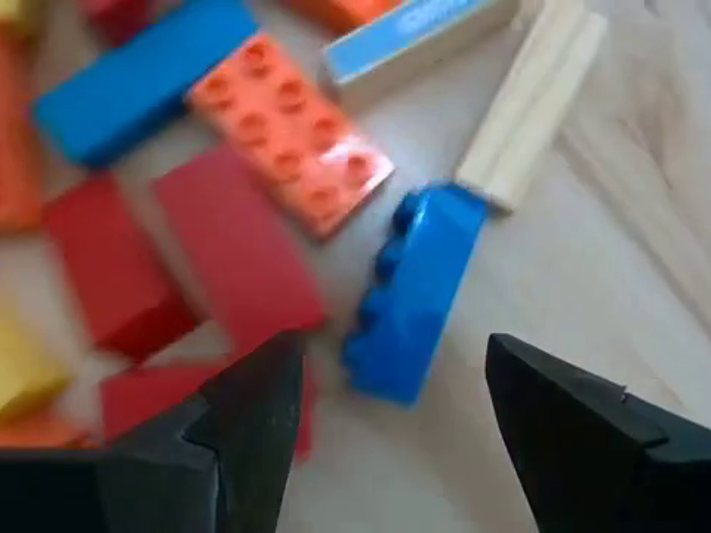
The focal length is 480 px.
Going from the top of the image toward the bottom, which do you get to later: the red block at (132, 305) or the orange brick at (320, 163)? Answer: The red block
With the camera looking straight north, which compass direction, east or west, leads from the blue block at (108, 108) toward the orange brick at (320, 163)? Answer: East
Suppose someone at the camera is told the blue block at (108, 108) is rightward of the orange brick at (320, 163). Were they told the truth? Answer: No
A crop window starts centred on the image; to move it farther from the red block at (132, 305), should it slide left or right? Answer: Right
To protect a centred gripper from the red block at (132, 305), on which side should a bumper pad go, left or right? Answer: Left
